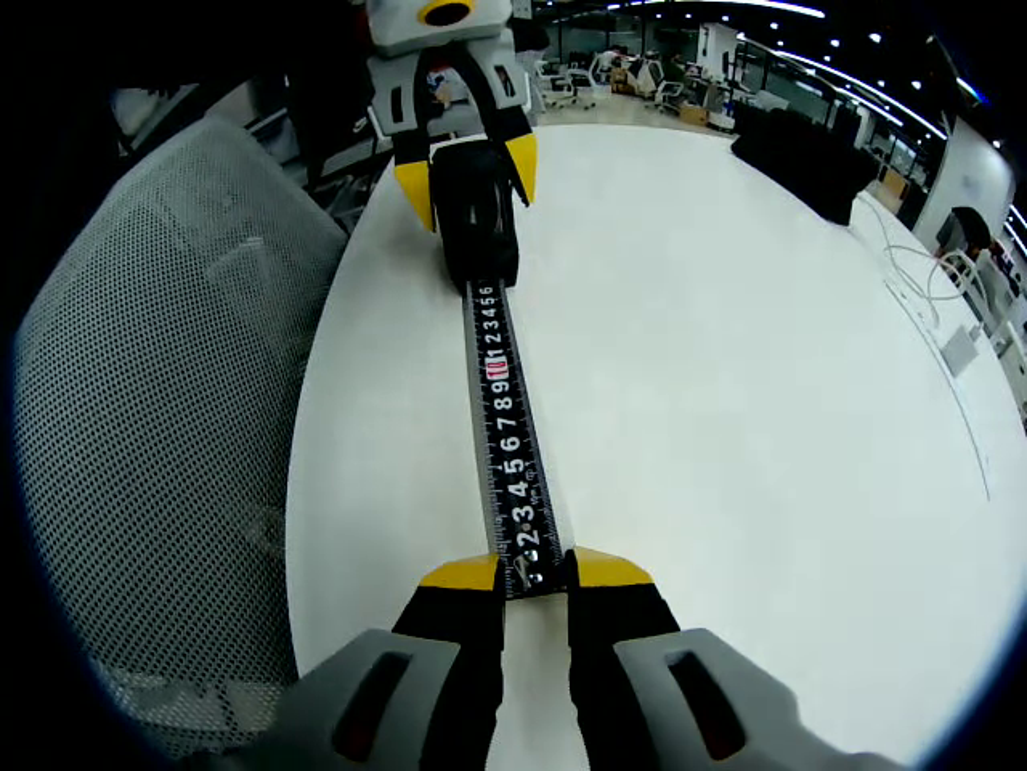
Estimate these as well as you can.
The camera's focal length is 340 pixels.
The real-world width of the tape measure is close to 0.024 m.
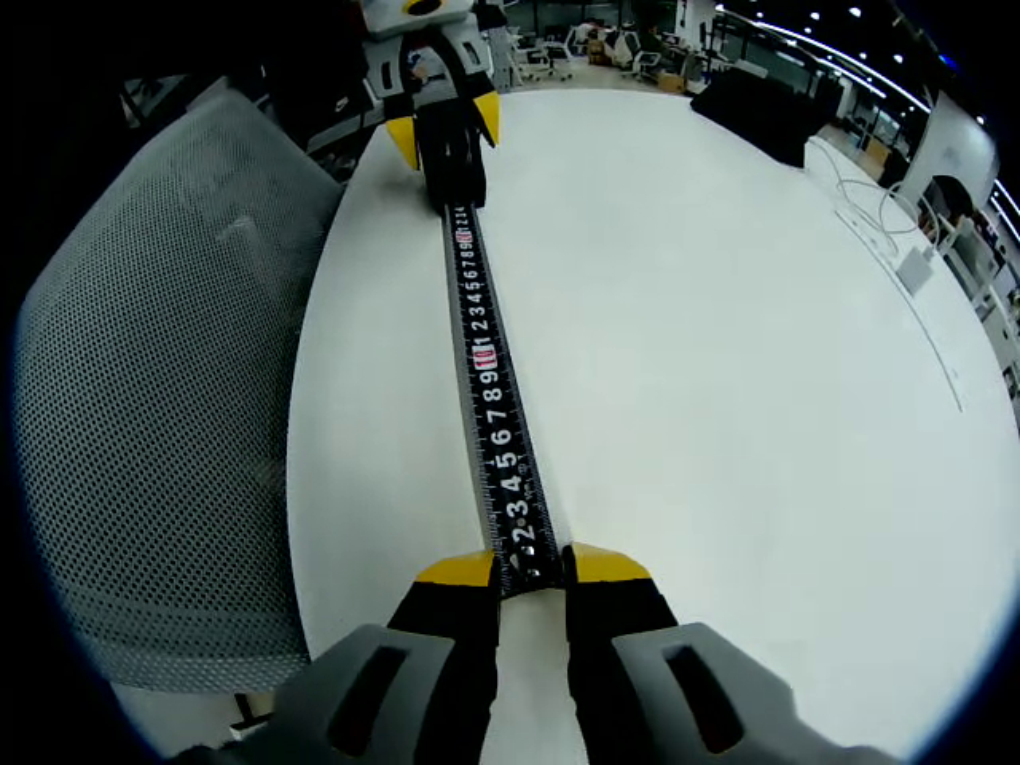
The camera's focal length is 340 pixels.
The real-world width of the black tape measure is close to 0.026 m.
